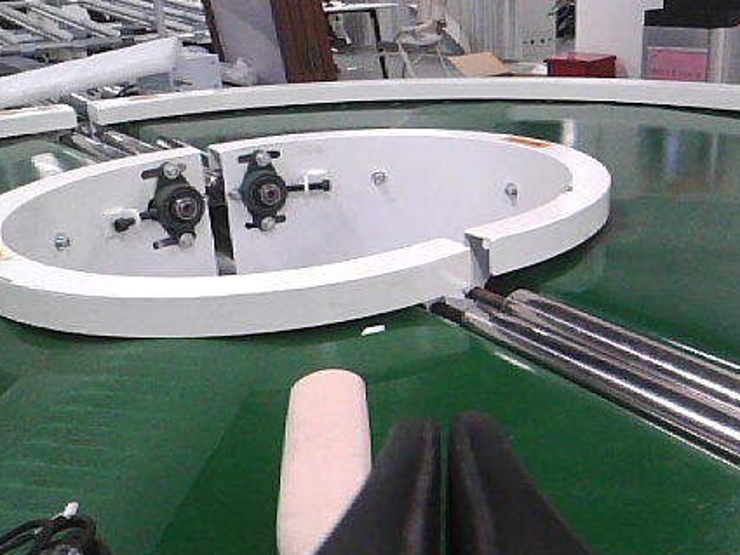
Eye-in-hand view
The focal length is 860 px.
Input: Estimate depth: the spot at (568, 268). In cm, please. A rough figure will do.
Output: approximately 74 cm
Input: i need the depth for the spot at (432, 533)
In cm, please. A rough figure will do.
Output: approximately 10 cm
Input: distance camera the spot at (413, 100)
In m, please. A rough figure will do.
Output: approximately 1.71 m
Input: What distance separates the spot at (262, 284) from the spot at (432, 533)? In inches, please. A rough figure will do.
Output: approximately 21 in
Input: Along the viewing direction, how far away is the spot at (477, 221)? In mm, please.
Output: approximately 1103 mm
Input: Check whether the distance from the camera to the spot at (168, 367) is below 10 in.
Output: no
